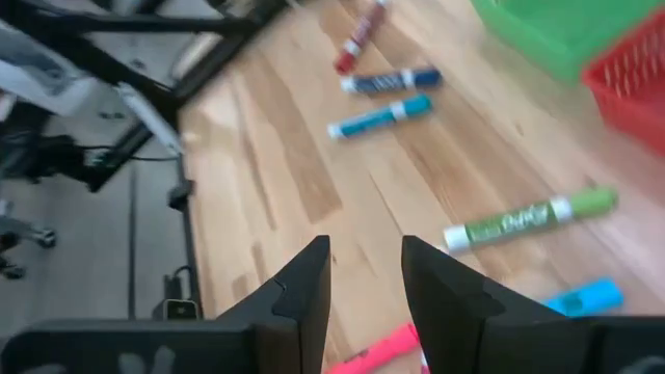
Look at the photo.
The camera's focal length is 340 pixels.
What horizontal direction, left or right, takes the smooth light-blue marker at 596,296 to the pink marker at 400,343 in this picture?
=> Left
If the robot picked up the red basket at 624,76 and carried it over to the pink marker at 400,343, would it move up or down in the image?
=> Down
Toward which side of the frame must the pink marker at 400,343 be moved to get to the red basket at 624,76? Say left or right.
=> Right
